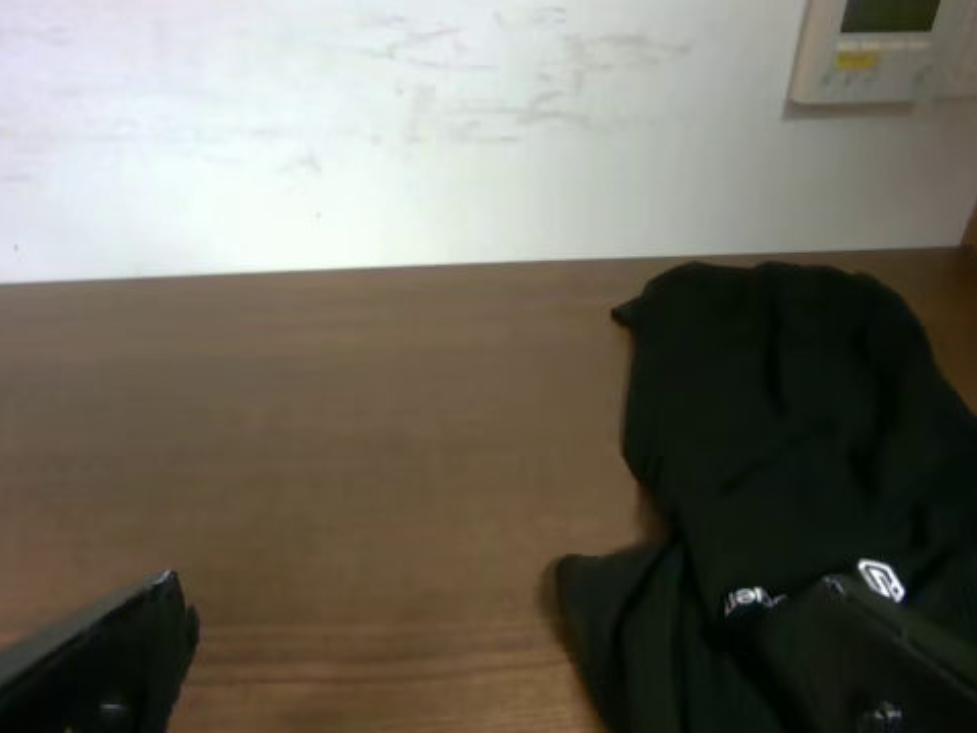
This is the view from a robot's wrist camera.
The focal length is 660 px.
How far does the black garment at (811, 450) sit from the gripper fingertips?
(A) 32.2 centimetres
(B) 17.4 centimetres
(A)
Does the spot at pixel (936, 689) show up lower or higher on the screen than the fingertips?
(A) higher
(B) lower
(B)
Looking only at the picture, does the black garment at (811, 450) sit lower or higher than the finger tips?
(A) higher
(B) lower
(A)
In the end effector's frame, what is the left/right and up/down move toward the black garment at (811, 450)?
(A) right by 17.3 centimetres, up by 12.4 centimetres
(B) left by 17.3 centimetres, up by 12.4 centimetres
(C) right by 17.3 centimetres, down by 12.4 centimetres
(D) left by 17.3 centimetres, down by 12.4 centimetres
(C)
